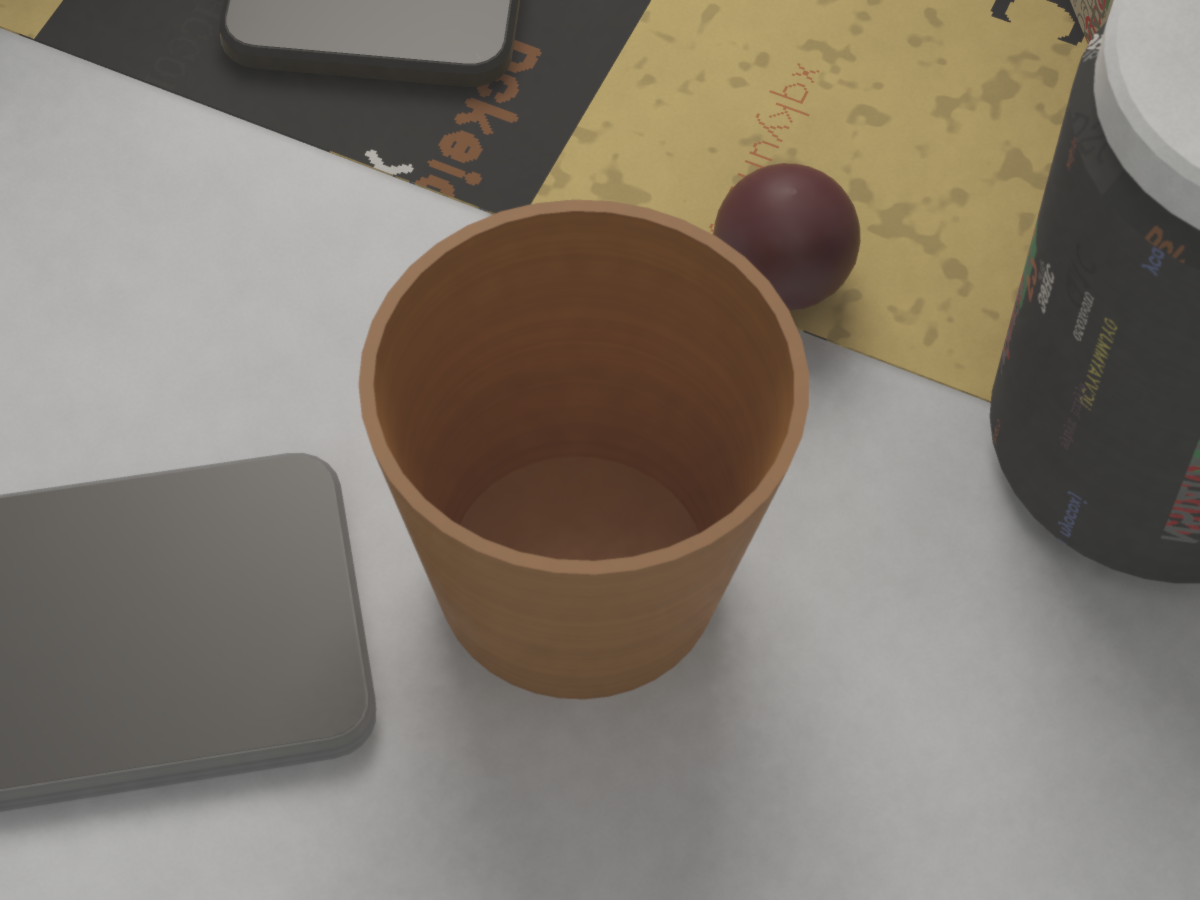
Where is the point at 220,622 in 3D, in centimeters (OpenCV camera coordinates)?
(-8.3, 3.8, 59.2)

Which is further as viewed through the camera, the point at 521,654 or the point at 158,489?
the point at 158,489

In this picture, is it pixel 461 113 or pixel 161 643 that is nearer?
pixel 161 643

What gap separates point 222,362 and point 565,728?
12.5 centimetres

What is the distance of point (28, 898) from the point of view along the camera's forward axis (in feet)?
1.85

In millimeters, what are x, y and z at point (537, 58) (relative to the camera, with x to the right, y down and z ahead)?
(-16, -100, 690)

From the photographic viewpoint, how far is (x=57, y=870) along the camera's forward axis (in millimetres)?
569

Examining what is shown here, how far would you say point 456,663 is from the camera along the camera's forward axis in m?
0.60

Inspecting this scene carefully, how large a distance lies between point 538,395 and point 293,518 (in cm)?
6.1

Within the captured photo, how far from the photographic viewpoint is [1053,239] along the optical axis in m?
0.55

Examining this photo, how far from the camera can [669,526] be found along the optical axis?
0.61 m

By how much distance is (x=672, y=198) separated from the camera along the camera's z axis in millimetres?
667

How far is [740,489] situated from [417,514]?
0.09 metres

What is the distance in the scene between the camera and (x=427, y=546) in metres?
0.54

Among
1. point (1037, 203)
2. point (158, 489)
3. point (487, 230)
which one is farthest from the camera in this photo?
point (1037, 203)

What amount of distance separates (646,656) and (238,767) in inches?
3.55

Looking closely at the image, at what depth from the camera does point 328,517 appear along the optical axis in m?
0.61

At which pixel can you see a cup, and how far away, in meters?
(582, 434), 0.616 meters
